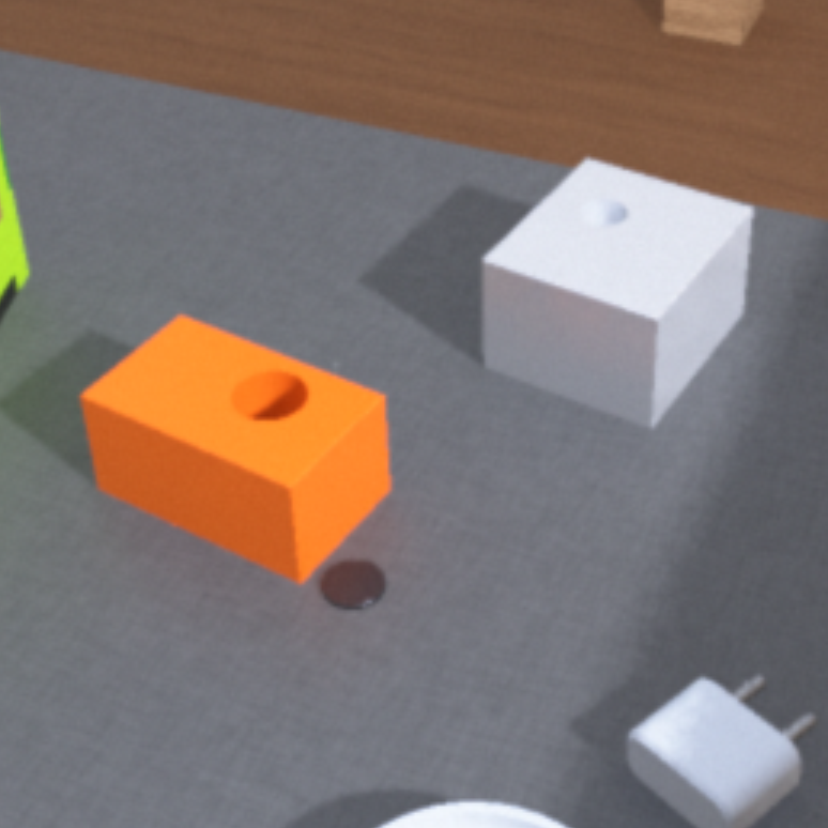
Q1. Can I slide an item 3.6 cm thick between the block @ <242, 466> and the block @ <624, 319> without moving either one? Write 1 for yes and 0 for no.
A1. 1

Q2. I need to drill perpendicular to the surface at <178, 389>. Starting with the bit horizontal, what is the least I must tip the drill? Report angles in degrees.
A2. 90

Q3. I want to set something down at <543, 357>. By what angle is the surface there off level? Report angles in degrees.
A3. 90

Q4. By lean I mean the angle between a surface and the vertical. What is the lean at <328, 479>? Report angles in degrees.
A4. 1

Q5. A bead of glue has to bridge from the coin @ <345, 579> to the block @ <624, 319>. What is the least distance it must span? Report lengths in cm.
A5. 10.7

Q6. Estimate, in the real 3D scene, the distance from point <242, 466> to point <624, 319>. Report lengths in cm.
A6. 14.4

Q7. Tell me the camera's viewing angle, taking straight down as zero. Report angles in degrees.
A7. 50

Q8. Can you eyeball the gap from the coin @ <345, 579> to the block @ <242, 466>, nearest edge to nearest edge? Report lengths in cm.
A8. 0.5

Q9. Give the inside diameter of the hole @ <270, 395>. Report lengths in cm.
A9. 2.6

